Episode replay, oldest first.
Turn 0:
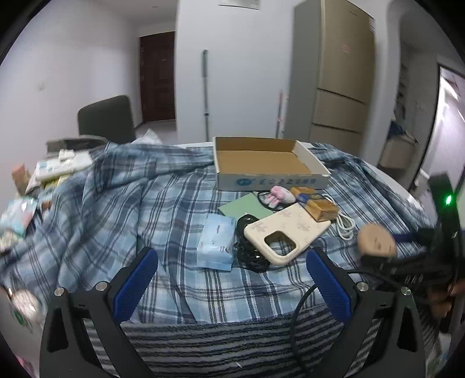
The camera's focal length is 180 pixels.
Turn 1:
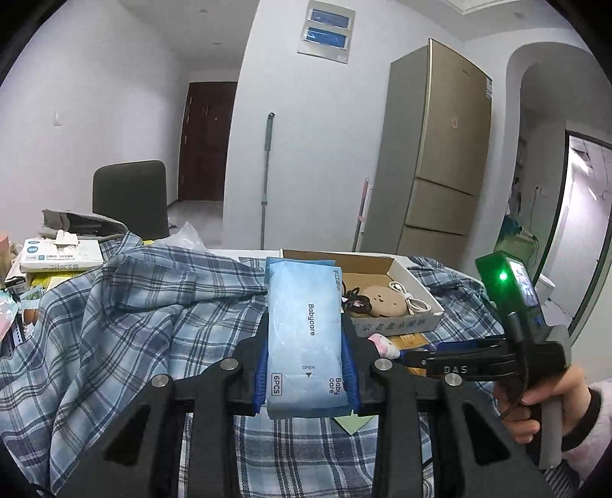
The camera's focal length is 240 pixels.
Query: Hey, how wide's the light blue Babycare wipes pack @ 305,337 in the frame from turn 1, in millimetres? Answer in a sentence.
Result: The light blue Babycare wipes pack @ 305,337 in the frame from turn 1 has a width of 32 millimetres.
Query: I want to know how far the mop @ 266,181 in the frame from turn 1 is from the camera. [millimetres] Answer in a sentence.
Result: The range from the camera to the mop @ 266,181 in the frame from turn 1 is 1346 millimetres.
